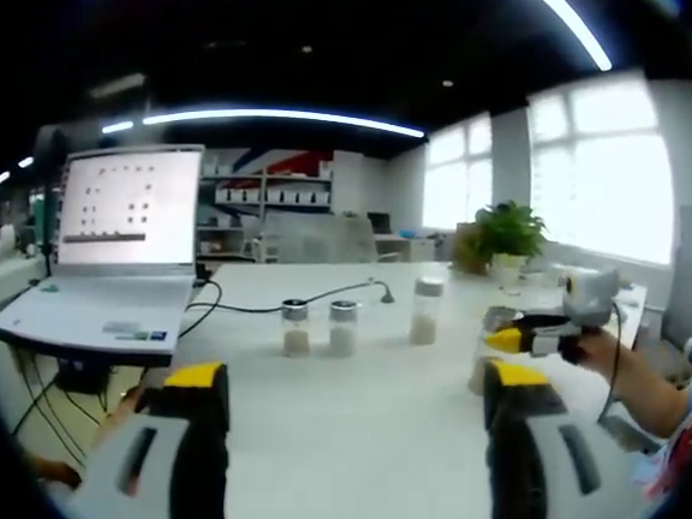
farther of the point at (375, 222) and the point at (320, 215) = The point at (375, 222).
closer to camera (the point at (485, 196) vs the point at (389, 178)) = The point at (485, 196).
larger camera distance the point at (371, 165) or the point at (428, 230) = The point at (371, 165).
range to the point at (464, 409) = 0.26 m.
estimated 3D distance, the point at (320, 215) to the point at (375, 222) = 2.07 m.
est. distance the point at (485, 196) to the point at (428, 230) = 1.41 m.
